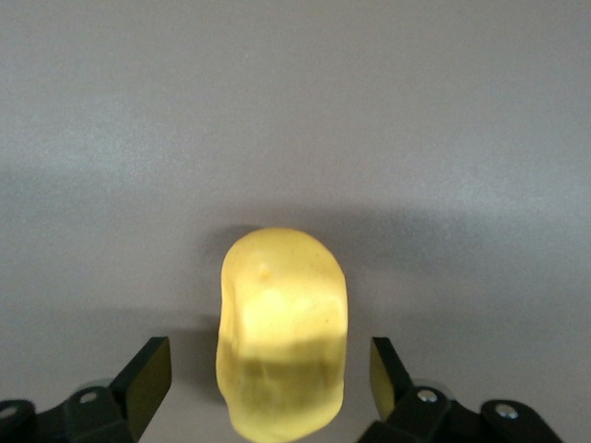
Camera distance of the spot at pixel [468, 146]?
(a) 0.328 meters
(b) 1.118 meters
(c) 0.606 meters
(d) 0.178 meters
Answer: d
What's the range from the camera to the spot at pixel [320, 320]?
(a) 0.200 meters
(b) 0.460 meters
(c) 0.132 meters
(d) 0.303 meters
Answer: c
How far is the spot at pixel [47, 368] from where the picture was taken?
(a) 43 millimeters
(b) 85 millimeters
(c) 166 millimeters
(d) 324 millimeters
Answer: c
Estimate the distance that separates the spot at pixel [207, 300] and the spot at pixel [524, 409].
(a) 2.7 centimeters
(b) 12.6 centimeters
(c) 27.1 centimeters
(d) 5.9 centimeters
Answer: b
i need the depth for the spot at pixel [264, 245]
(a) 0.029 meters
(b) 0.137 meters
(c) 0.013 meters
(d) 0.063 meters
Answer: b
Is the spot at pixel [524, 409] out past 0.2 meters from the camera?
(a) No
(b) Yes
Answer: a
